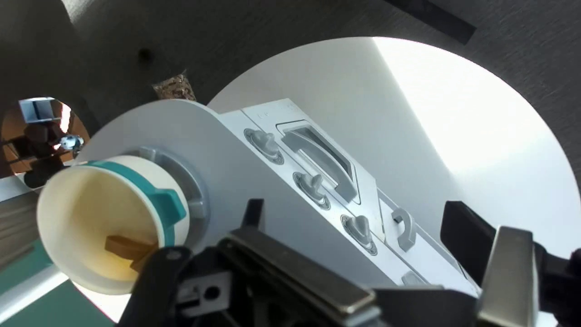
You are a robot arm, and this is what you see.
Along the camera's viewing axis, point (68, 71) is 65 inches out.
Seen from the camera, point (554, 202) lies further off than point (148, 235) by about 14 inches.
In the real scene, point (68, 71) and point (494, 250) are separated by 79 inches, point to point.
